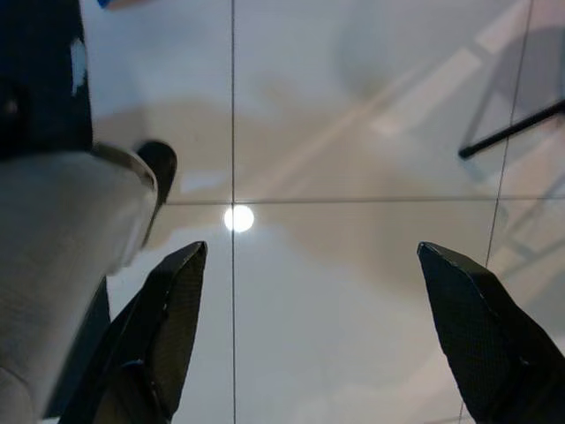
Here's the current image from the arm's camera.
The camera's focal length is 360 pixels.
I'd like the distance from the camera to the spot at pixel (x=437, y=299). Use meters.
0.101 meters
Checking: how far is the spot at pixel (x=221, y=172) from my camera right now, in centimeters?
65.6 centimeters
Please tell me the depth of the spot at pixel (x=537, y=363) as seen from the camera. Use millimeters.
66 millimeters
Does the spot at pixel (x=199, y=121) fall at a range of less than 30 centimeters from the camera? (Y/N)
N
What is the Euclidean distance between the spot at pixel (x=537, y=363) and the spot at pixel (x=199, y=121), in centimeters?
62.1 centimeters
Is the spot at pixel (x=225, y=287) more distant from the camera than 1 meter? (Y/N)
N
